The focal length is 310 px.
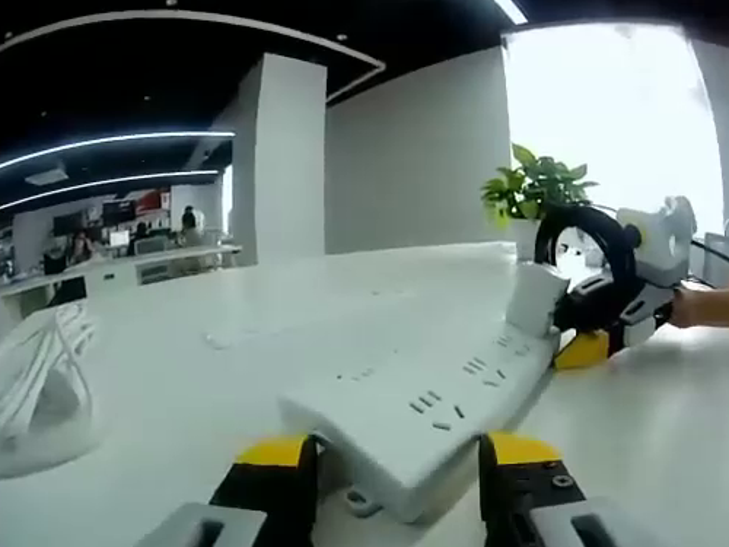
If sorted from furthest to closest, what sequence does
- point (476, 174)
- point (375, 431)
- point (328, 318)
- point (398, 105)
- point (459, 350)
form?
point (398, 105) > point (476, 174) > point (328, 318) > point (459, 350) > point (375, 431)

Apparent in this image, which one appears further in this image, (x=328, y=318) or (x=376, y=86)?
(x=376, y=86)

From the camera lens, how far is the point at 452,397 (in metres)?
0.13

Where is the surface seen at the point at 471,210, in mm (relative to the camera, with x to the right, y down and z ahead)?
(876, -529, 2411)

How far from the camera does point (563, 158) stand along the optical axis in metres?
1.82

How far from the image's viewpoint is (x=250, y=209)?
8.208ft

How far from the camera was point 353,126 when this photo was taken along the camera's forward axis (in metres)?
3.30

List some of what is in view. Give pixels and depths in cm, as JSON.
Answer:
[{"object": "power strip", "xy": [422, 416], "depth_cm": 11.4}, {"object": "potted plant", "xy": [531, 190], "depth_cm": 78.0}, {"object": "table", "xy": [203, 365], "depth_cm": 22.4}]

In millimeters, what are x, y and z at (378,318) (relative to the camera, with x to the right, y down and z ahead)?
(15, 49, 335)

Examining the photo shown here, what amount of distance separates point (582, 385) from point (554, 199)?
764mm

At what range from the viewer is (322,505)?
0.315 feet

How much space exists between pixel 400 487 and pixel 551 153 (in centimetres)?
246.7

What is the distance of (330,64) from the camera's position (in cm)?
268.0

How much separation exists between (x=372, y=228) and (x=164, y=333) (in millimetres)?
3012

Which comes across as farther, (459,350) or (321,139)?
(321,139)

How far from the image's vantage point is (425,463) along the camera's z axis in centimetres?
9.1

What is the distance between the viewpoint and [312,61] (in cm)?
259.7

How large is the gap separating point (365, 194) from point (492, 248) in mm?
2275
